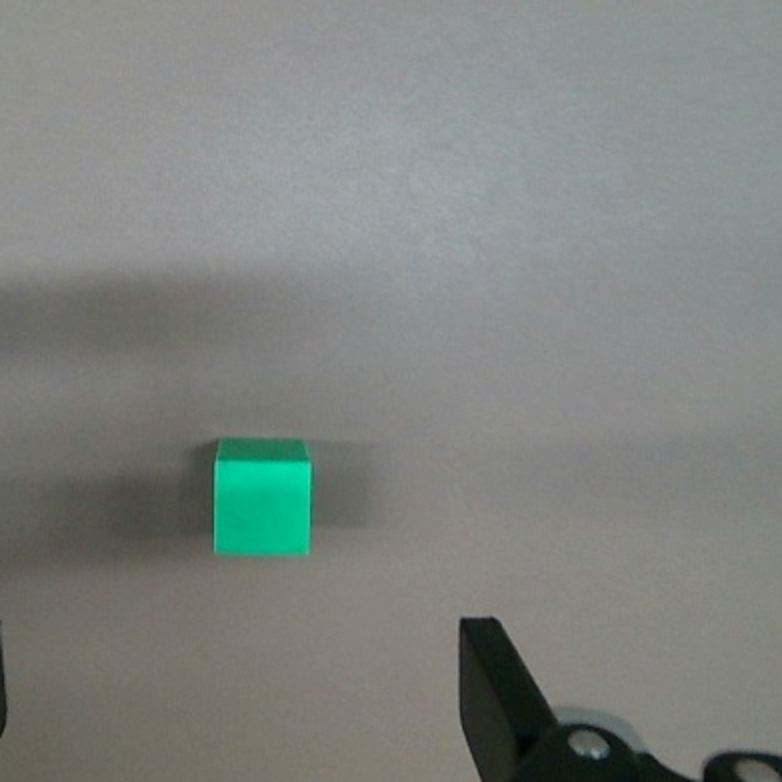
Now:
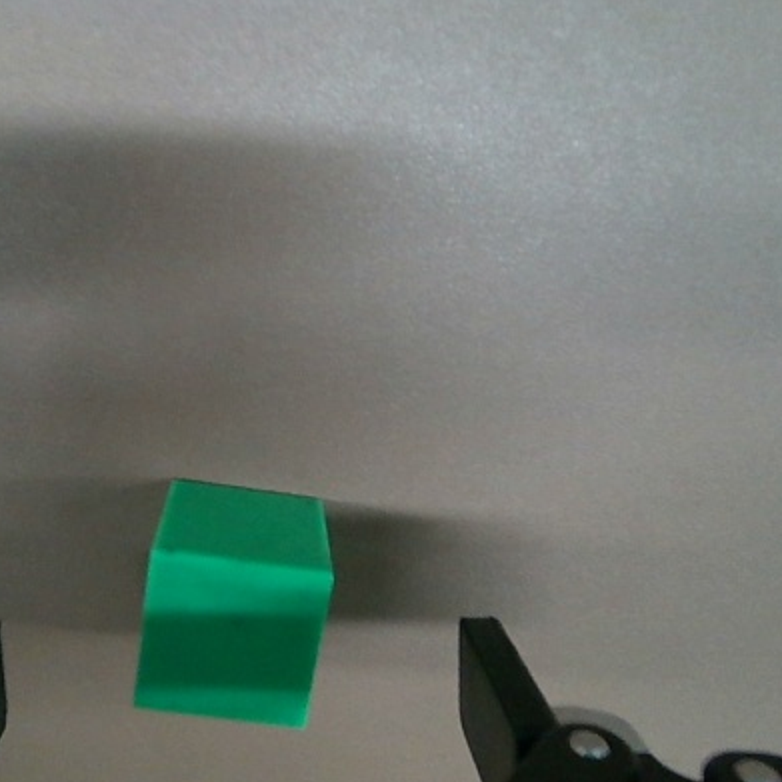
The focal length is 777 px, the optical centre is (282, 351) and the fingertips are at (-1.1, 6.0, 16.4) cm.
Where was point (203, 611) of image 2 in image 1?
[246, 488]
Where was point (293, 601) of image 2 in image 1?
[294, 481]
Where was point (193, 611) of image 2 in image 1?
[240, 488]
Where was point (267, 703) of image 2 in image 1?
[288, 541]
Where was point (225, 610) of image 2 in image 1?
[257, 487]
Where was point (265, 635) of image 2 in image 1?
[281, 502]
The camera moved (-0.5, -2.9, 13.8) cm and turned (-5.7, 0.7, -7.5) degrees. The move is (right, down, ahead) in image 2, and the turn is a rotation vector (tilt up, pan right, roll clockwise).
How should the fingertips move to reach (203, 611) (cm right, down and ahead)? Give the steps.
Same point in image 1: (246, 488)
Lens distortion: small
Corrected for the turn = (246, 488) rotated by (5.7, -0.7, 7.5) degrees = (225, 403)
Disparity in y = 403 - 611 = -208 px
Pixels from centre = 403 - 351 = 52 px
Depth = (focal length · move down - pixels from centre · move ahead) / disparity = (777 · (-2.9) - 52 · 13.8) / (-208) = (-2253.3 - 717.6) / (-208) = -2970.9 / (-208) = 14.3 cm
Right of the camera = (x - centre x) · depth / focal length = (203 - 282) · 14.3 / 777 = -1.5 cm
Down from the camera = (y - centre y) · depth / focal length = (611 - 351) · 14.3 / 777 = 4.8 cm
Offset = (right, down, depth) - fingertips = (-1.5, 4.8, 14.3) - (-1.1, 6.0, 16.4) = (-0.4, -1.2, -2.1) cm
If I closed now, would that point be between the fingertips? maybe
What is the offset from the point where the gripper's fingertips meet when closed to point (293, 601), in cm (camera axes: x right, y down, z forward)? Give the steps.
Same point in image 1: (294, 481)
Lens distortion: small
Corrected for the turn = (294, 481) rotated by (5.7, -0.7, 7.5) degrees = (273, 403)
Disparity in y = 403 - 601 = -198 px
Pixels from centre = 403 - 351 = 52 px
Depth = (focal length · move down - pixels from centre · move ahead) / disparity = (777 · (-2.9) - 52 · 13.8) / (-198) = (-2253.3 - 717.6) / (-198) = -2970.9 / (-198) = 15.0 cm
Right of the camera = (x - centre x) · depth / focal length = (293 - 282) · 15.0 / 777 = 0.2 cm
Down from the camera = (y - centre y) · depth / focal length = (601 - 351) · 15.0 / 777 = 4.8 cm
Offset = (right, down, depth) - fingertips = (0.2, 4.8, 15.0) - (-1.1, 6.0, 16.4) = (1.3, -1.2, -1.4) cm
If I closed now, would that point be between the fingertips? maybe
